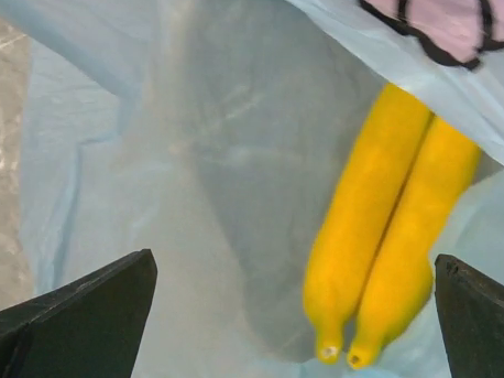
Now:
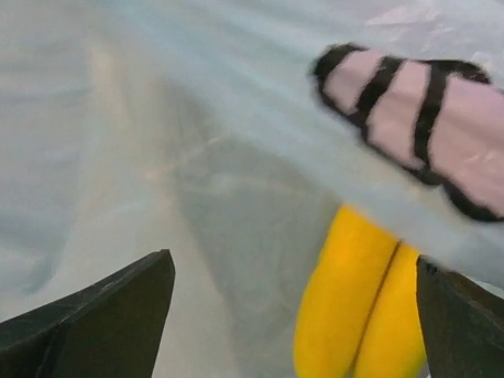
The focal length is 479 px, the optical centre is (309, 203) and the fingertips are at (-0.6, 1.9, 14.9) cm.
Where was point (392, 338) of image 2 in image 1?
[394, 280]
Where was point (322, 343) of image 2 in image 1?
[330, 287]
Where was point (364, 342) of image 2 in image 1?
[369, 284]
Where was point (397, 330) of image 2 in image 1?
[400, 273]
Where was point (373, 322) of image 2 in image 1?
[377, 267]
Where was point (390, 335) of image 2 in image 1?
[392, 278]
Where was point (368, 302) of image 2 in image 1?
[371, 250]
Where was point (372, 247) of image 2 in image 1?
[374, 200]
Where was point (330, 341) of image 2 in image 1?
[337, 284]
